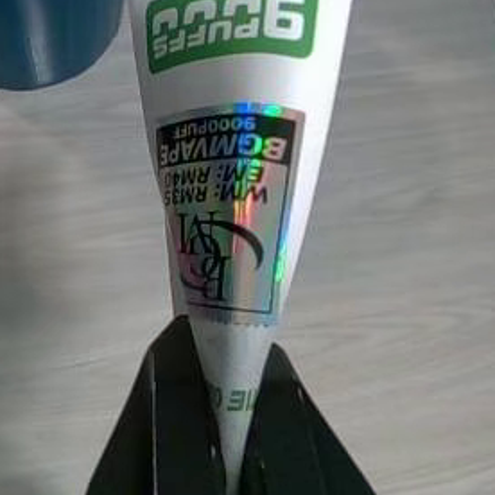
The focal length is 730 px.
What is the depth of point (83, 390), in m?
0.704
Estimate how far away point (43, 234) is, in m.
0.741
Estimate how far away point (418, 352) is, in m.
0.719
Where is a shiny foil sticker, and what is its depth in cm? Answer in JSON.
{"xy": [225, 158], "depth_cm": 7.2}
